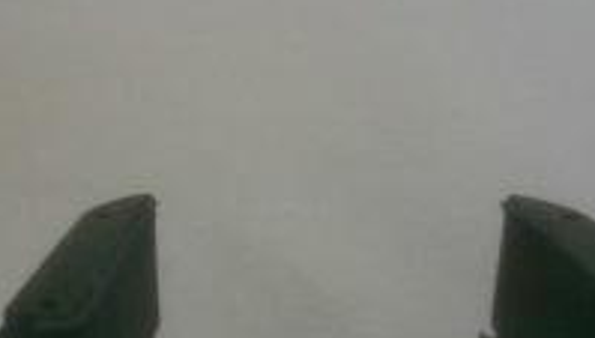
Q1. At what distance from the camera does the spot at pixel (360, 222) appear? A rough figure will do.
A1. 0.18 m

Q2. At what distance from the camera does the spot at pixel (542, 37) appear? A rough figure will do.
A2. 0.23 m

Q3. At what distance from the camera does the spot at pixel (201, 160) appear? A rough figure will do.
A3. 0.19 m

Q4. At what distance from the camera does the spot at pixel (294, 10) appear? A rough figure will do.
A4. 0.24 m

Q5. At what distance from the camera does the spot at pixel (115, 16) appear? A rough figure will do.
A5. 0.24 m

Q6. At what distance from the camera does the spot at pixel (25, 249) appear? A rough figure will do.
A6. 0.17 m

